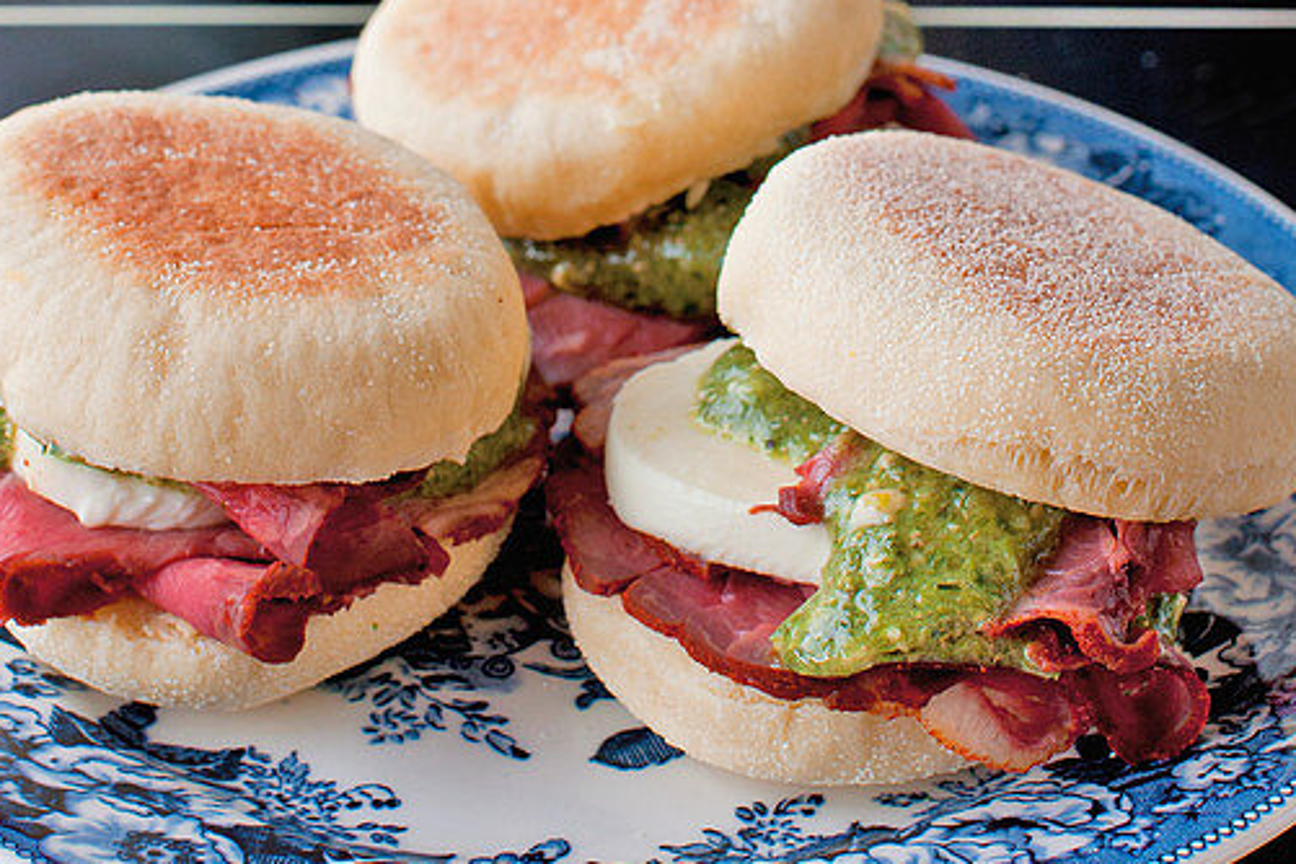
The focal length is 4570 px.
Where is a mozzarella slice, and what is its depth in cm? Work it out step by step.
Location: (702, 479)
Edges: (619, 391), (813, 585)
Apparent size = sqrt((813 - 619)**2 + (585 - 391)**2) = 274 px
Real size ~ 3.8 cm
Distance = focal length * real size / apparent size = 4570 * 3.8 / 274 = 63.4 cm
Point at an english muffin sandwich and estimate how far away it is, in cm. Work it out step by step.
Location: (929, 474)
Edges: (588, 655), (1284, 291)
Apparent size = sqrt((1284 - 588)**2 + (655 - 291)**2) = 785 px
Real size ~ 10.6 cm
Distance = focal length * real size / apparent size = 4570 * 10.6 / 785 = 61.7 cm
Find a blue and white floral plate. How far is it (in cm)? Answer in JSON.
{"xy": [531, 759], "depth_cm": 62.6}
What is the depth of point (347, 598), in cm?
62.4
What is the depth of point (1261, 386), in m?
0.62
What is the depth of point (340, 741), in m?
0.63
